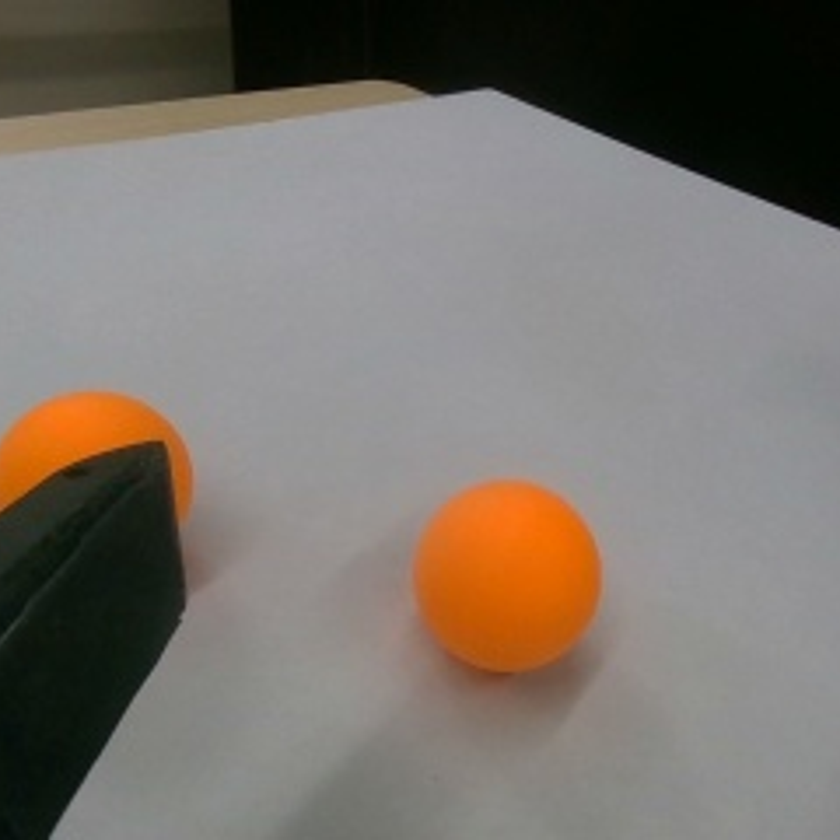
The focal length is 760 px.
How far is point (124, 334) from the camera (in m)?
0.243
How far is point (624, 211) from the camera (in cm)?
40.8
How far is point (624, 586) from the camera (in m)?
0.195
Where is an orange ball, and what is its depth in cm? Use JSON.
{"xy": [505, 554], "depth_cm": 14.8}
